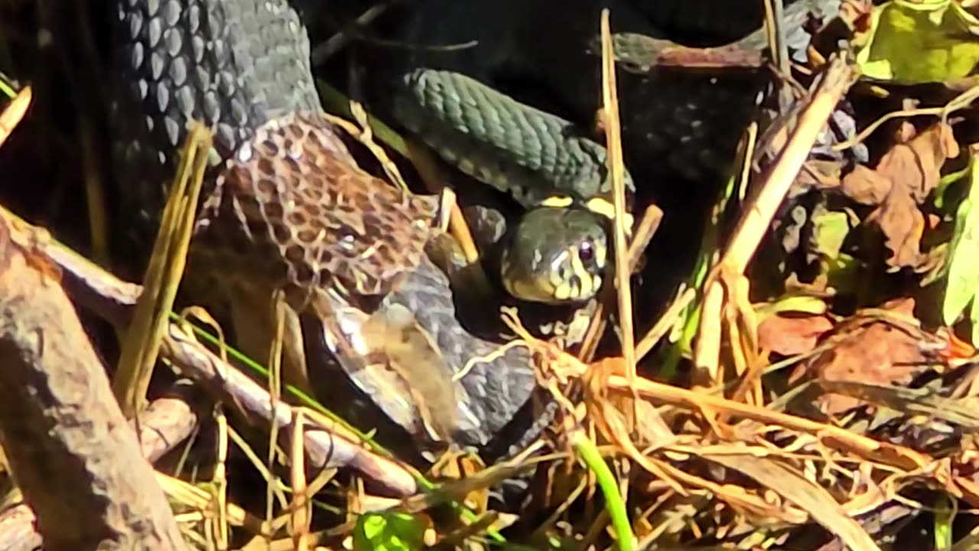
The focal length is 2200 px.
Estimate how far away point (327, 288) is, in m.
0.433
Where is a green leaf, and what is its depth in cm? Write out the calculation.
Pixel: (388, 533)
Edge pixels: (353, 533), (424, 533)
Apparent span = 424 - 353 = 71 px
Real span ≈ 1.3 cm
Distance = focal length * real span / apparent span = 2200 * 1.3 / 71 = 40.3 cm
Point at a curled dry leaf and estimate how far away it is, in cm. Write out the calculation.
Pixel: (902, 188)
Edge pixels: (887, 261), (935, 125)
Apparent span = sqrt((935 - 887)^2 + (261 - 125)^2) = 144 px
Real span ≈ 3.1 cm
Distance = focal length * real span / apparent span = 2200 * 3.1 / 144 = 47.4 cm
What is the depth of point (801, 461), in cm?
41.5
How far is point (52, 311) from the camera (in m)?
0.314
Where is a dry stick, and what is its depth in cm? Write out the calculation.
Pixel: (619, 211)
Edge pixels: (604, 11), (630, 431)
Apparent span = sqrt((630 - 604)^2 + (431 - 11)^2) = 421 px
Real span ≈ 8.1 cm
Distance = focal length * real span / apparent span = 2200 * 8.1 / 421 = 42.3 cm
